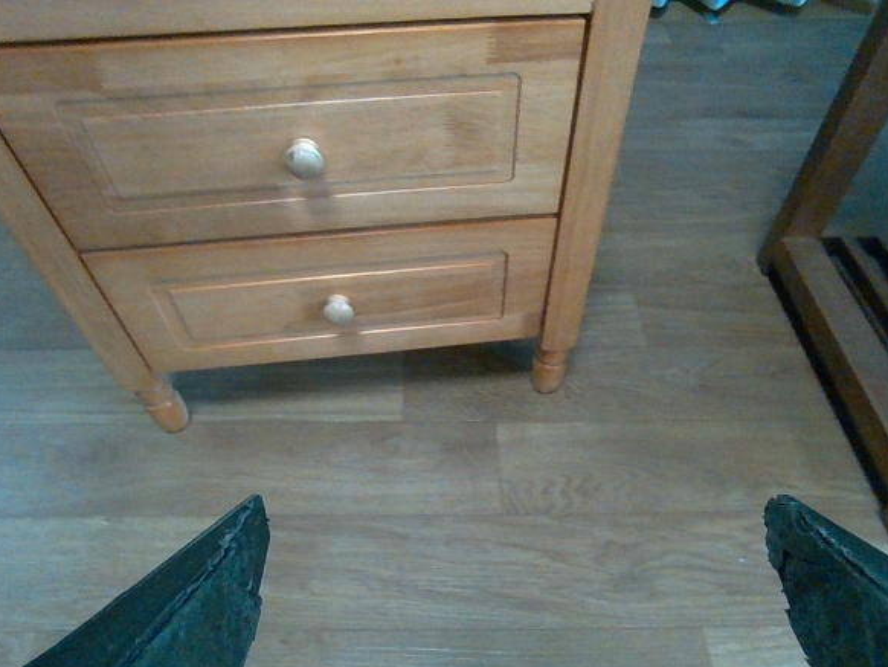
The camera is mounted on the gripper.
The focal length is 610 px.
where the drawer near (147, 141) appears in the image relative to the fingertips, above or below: above
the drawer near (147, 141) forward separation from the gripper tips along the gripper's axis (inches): 13
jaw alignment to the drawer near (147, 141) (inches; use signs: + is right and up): -8, +0
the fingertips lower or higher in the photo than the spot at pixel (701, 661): higher
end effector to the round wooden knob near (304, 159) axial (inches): 13
